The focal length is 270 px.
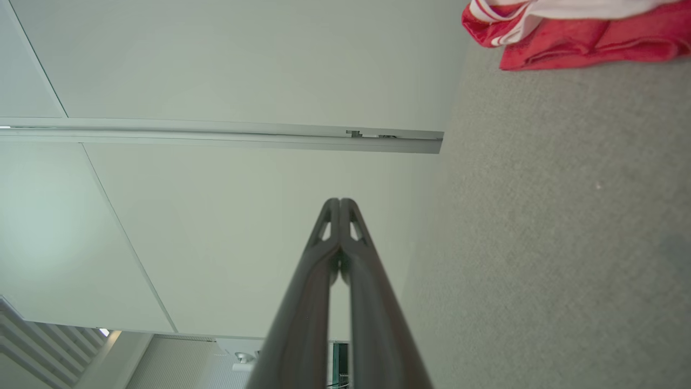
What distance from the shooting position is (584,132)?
0.480 feet

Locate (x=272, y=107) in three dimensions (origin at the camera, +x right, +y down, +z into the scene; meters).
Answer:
(-0.173, -0.207, 0.650)

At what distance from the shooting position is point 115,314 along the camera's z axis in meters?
1.150

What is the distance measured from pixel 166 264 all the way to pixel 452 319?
1.056m

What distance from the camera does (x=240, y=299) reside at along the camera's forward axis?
110.4 centimetres

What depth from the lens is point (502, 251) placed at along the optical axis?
0.217m

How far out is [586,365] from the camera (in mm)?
140

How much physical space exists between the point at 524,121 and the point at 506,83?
48 mm

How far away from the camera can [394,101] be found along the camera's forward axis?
0.637 metres

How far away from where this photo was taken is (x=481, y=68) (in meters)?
0.276

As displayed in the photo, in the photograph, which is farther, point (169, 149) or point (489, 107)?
point (169, 149)

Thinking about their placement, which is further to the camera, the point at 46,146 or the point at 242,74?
the point at 46,146

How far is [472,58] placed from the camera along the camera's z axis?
30.8 cm

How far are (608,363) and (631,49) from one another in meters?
0.156

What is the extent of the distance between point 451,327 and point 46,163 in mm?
1104

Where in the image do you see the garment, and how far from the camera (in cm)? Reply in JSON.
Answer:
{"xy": [583, 29], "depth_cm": 12.9}

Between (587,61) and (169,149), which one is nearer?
(587,61)

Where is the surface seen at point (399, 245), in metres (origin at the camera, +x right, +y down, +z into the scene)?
(0.197, 0.187, 0.915)
